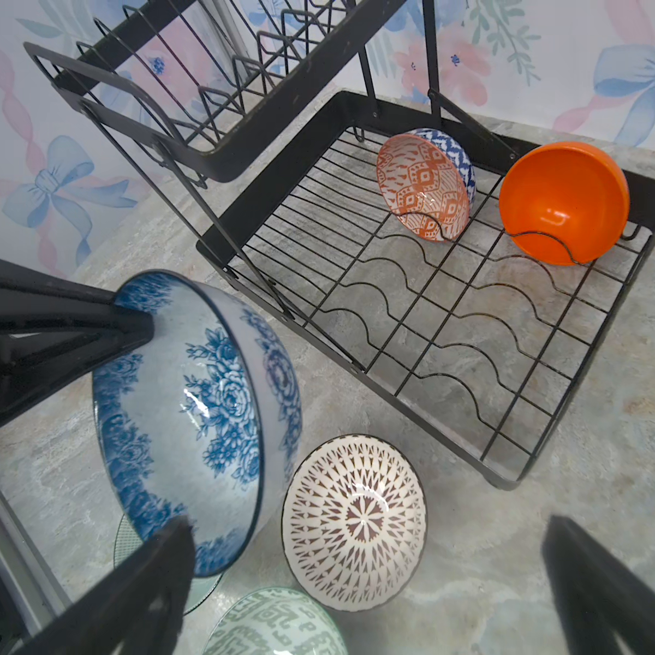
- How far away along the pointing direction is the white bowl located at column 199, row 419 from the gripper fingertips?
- 9.7 centimetres
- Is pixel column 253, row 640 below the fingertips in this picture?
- Yes
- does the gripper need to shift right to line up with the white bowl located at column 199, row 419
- No
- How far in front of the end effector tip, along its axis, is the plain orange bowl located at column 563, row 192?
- 30.0 centimetres
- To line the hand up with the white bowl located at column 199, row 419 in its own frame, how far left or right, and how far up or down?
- 9.1 centimetres left / 4.4 centimetres down
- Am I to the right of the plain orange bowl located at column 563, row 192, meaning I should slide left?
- No
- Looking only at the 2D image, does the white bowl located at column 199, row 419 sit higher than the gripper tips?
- Yes
